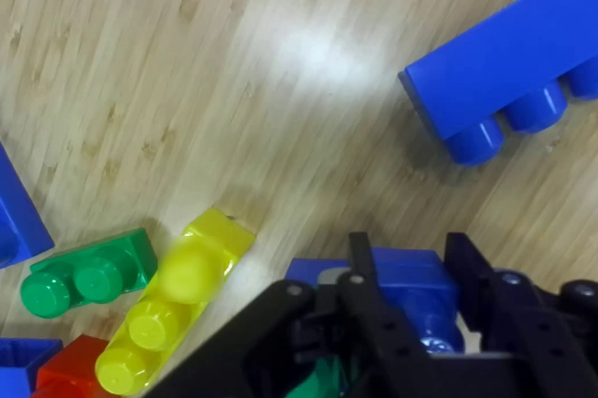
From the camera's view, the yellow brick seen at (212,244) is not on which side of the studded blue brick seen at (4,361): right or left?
left
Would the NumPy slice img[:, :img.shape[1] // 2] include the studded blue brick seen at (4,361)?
yes
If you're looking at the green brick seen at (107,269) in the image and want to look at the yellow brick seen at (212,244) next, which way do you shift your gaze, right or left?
right
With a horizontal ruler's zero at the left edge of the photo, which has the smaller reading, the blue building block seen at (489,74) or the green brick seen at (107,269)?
the green brick
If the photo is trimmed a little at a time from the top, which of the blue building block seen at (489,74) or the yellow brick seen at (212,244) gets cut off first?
the blue building block
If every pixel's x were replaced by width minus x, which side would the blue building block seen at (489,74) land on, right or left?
left
